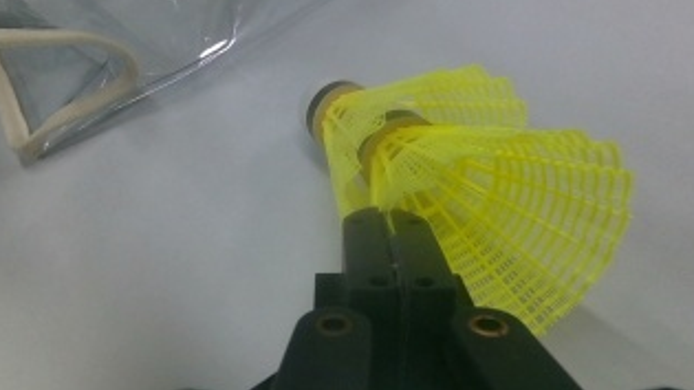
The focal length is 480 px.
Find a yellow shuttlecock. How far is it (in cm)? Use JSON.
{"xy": [518, 190], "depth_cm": 14.0}
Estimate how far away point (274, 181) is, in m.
0.189
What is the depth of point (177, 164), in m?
0.205
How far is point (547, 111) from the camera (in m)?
0.180
